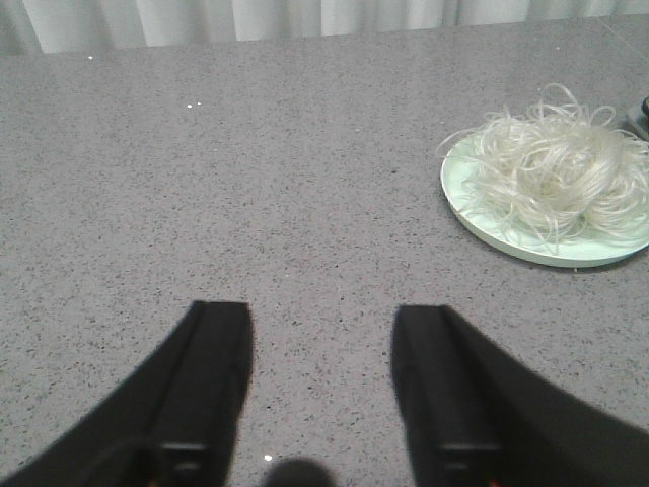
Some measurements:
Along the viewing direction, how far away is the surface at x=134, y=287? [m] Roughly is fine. Around 0.39m.
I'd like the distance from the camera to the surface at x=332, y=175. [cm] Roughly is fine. I'd estimate 49cm.
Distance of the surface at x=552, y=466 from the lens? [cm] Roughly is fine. Roughly 7cm from the viewpoint.
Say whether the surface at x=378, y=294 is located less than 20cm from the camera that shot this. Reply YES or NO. NO
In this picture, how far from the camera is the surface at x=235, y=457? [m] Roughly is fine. I'd say 0.29m.
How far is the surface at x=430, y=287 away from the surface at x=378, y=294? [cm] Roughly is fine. 4cm
